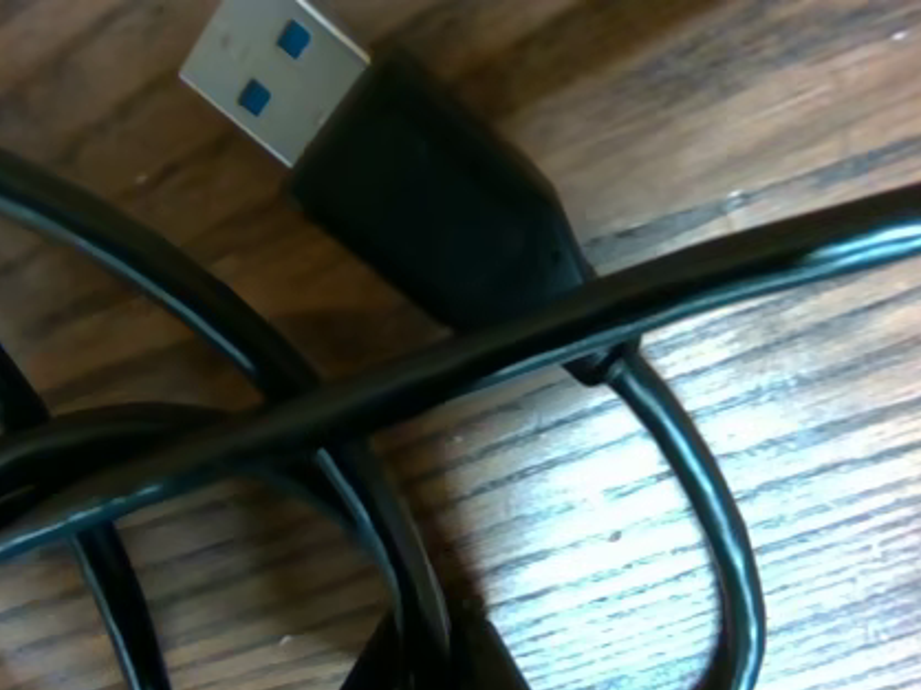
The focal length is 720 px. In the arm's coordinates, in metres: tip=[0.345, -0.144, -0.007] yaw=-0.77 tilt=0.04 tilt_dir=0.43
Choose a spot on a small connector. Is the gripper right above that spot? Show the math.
Small connector: at (276, 65)
Where the gripper would land: (440, 647)
Error right in the image: about -0.016 m
Error up in the image: about 0.071 m
Image right, in the arm's axes = (cos(yaw), sin(yaw)) = (cos(-0.77), sin(-0.77)) = (0.718, -0.696)
Image up, in the arm's axes = (-sin(yaw), cos(yaw)) = (0.696, 0.718)
Move = error right * image right + error up * image up = -0.016 * (0.718, -0.696) + 0.071 * (0.696, 0.718) = (0.038, 0.062) m
Target = tip + move = (0.345, -0.144) + (0.038, 0.062) = (0.383, -0.082) m
Length of the move = sqrt(0.038^2 + 0.062^2) = 0.073 m
Lined up (within 0.02 m)? 0.073 >= 0.02, so no
